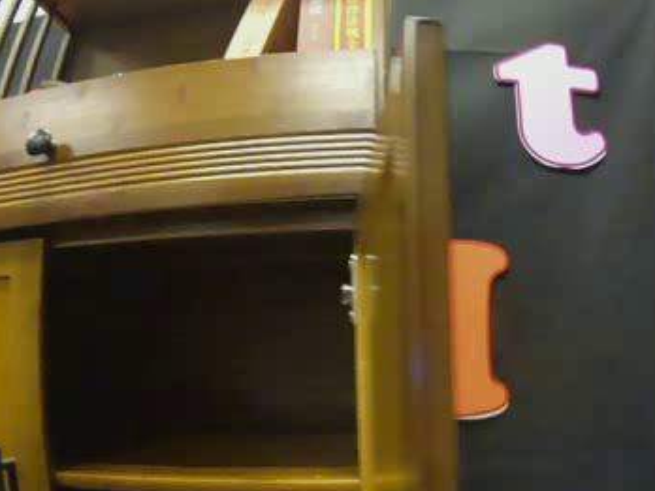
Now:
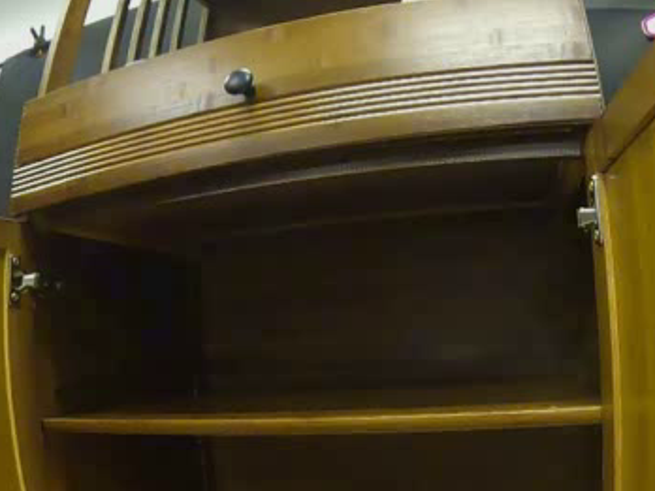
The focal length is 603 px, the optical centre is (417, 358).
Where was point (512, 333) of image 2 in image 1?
[321, 382]
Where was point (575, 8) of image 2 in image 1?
[372, 69]
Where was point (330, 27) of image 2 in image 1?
[137, 86]
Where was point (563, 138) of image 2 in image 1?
[346, 210]
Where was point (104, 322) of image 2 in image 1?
out of view
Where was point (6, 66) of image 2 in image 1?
out of view
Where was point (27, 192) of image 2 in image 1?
out of view
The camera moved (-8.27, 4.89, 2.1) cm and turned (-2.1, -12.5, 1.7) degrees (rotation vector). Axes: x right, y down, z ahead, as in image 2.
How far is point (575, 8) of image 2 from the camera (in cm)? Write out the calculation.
Same point in image 1: (372, 69)
Lens distortion: too large to triangulate
Depth by eye ~ 42.6 cm
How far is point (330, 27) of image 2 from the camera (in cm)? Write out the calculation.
Same point in image 1: (137, 86)
Lens distortion: too large to triangulate
Depth by eye ~ 46.7 cm
